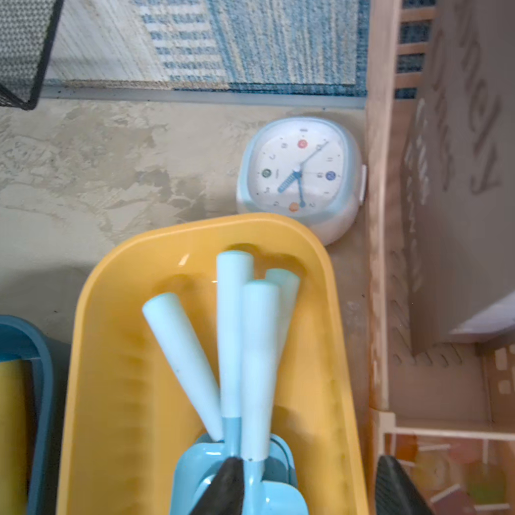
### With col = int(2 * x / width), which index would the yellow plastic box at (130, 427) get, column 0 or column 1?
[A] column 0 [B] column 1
A

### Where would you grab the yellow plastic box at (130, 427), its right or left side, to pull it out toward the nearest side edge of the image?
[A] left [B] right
A

